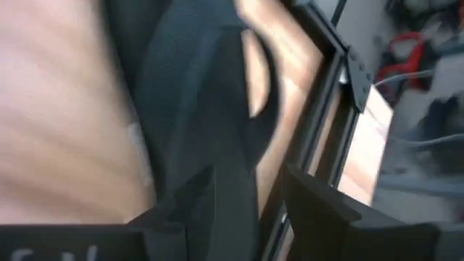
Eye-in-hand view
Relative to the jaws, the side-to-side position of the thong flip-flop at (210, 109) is 2.8 centimetres left.
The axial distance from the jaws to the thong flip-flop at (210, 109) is 10.5 centimetres.
